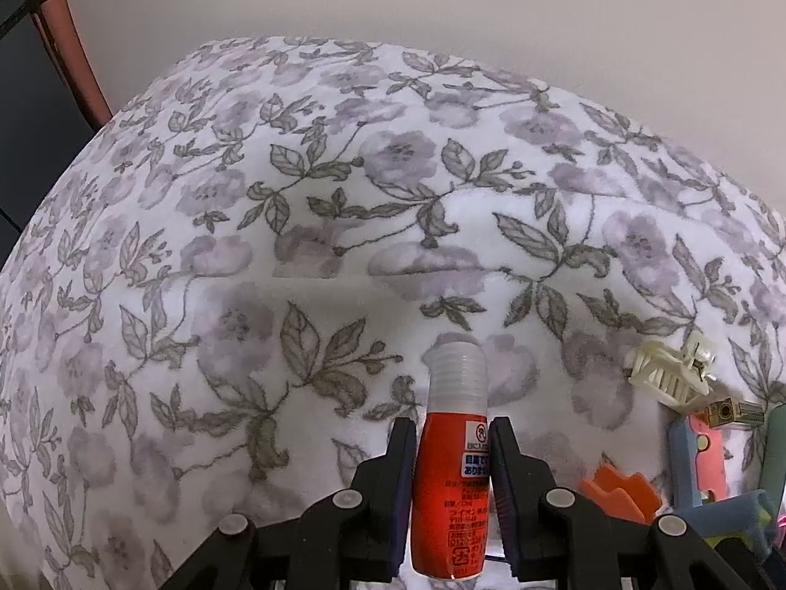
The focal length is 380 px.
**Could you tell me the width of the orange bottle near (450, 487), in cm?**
It's about 2.1 cm across.

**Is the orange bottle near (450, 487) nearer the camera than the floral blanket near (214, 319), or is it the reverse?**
The orange bottle is nearer the lens.

